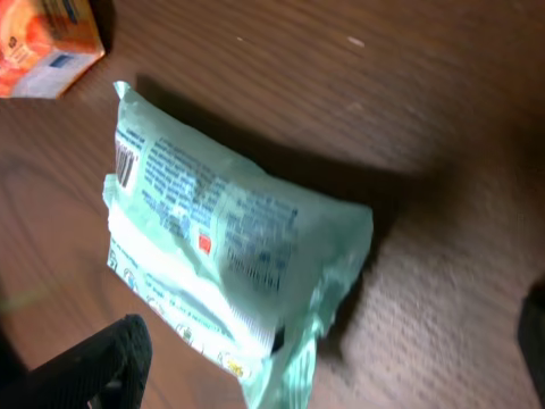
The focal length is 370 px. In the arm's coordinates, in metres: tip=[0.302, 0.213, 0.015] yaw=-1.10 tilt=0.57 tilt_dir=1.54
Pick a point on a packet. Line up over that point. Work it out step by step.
Packet: at (239, 251)
Where the gripper would land: (368, 297)
Error right in the image ~ -0.029 m
Error up in the image ~ 0.018 m
Image right, in the arm's axes = (cos(yaw), sin(yaw)) = (cos(-1.10), sin(-1.10)) = (0.454, -0.891)
Image up, in the arm's axes = (-sin(yaw), cos(yaw)) = (0.891, 0.454)
Move = error right * image right + error up * image up = -0.029 * (0.454, -0.891) + 0.018 * (0.891, 0.454) = (0.003, 0.034) m
New position = tip + move = (0.302, 0.213) + (0.003, 0.034) = (0.305, 0.247) m
Length of the move = sqrt(0.003**2 + 0.034**2) = 0.034 m
Lined up before moving (within 0.02 m)? 0.034 >= 0.02, so no
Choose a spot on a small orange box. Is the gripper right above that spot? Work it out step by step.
Small orange box: at (36, 40)
Where the gripper would land: (368, 297)
Error right in the image ~ -0.129 m
Error up in the image ~ 0.088 m
Image right, in the arm's axes = (cos(yaw), sin(yaw)) = (cos(-1.10), sin(-1.10)) = (0.454, -0.891)
Image up, in the arm's axes = (-sin(yaw), cos(yaw)) = (0.891, 0.454)
Move = error right * image right + error up * image up = -0.129 * (0.454, -0.891) + 0.088 * (0.891, 0.454) = (0.020, 0.155) m
New position = tip + move = (0.302, 0.213) + (0.020, 0.155) = (0.322, 0.368) m
Length of the move = sqrt(0.020**2 + 0.155**2) = 0.156 m
Lined up (within 0.02 m)? 0.156 >= 0.02, so no
